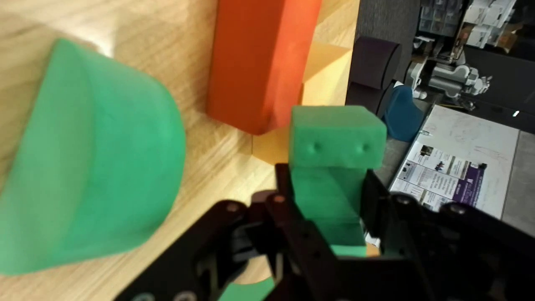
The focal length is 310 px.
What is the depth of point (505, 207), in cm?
351.4
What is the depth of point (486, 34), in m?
4.891
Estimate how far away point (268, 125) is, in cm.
16.0
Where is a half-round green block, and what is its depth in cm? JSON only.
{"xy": [88, 195], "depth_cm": 8.7}
